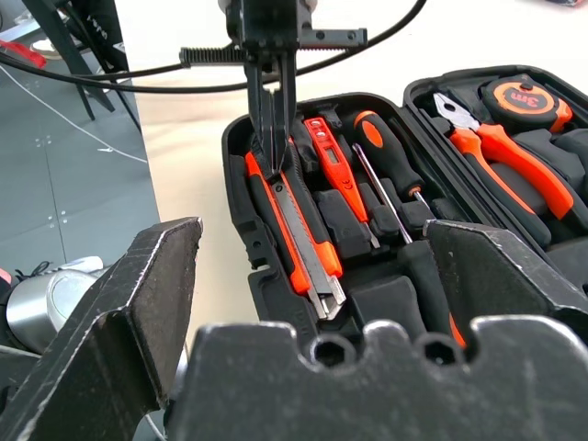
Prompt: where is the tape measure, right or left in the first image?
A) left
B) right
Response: B

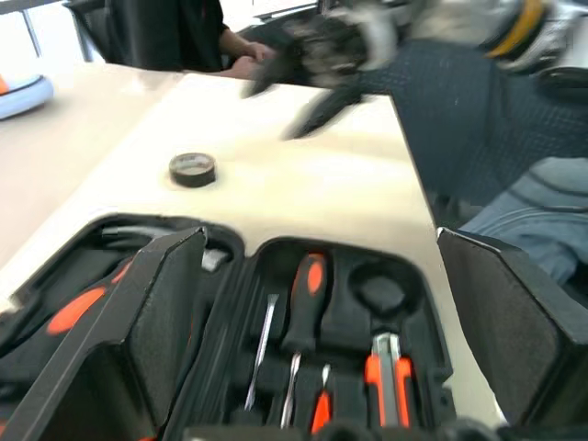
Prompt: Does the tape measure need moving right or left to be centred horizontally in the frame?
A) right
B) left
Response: A

